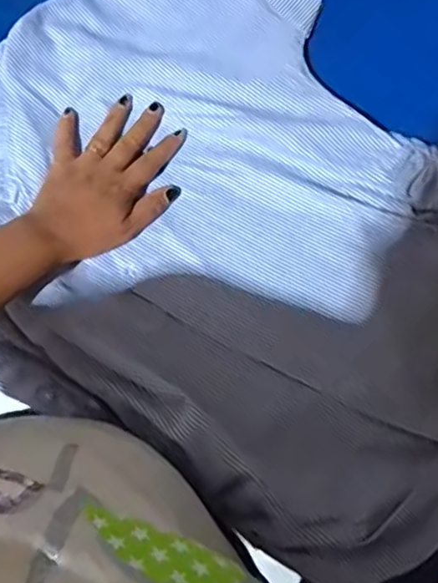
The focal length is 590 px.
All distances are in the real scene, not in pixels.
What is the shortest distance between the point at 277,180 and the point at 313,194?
35 mm

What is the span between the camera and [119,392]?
467mm

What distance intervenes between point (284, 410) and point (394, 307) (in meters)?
0.128

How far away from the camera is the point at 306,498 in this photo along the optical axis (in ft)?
1.494

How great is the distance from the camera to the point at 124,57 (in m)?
0.534

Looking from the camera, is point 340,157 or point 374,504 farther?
point 340,157

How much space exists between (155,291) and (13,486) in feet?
0.881

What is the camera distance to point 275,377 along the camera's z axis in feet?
1.646

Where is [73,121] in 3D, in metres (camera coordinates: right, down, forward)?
(-0.133, -0.157, 0.517)

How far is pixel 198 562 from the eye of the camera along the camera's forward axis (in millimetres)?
245

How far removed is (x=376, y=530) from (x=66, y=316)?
0.940 feet

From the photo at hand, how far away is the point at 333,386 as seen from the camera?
50.0 cm

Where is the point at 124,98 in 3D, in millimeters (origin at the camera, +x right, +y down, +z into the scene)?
(-87, -180, 524)

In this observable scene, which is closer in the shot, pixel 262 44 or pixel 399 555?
pixel 399 555

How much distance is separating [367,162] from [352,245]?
76 millimetres

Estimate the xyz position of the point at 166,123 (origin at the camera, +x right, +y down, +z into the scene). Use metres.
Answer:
(-0.048, -0.156, 0.525)

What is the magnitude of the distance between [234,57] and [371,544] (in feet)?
1.402

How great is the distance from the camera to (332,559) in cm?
47.1

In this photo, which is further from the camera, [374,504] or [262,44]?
[262,44]

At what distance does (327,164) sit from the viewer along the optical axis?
0.523 m

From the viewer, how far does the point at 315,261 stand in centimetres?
52.0
